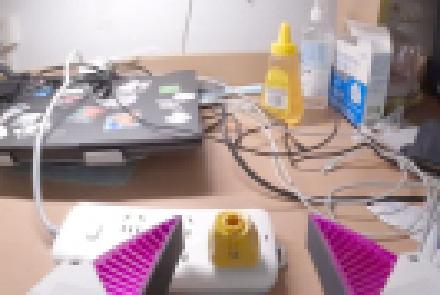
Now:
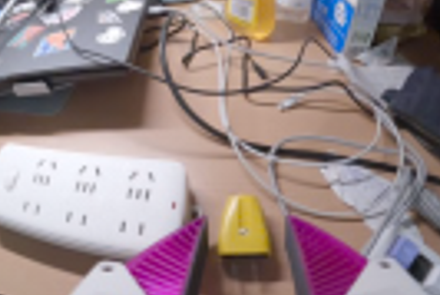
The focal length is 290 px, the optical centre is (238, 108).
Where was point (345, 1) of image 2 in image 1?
[358, 82]
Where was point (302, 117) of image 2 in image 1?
[342, 175]
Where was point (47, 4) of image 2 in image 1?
[104, 90]
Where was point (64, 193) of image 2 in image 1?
hidden
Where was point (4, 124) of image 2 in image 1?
[64, 192]
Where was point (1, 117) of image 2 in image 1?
[59, 186]
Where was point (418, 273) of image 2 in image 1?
out of view
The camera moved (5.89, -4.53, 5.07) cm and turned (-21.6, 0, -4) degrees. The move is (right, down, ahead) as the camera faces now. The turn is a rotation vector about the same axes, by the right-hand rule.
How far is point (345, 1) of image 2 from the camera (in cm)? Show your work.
Match in image 1: (358, 82)
Lens distortion: too large to triangulate
Estimated depth ≈ 32.0 cm
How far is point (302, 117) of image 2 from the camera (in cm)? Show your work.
Match in image 1: (342, 175)
Lens distortion: too large to triangulate
Estimated depth ≈ 27.8 cm
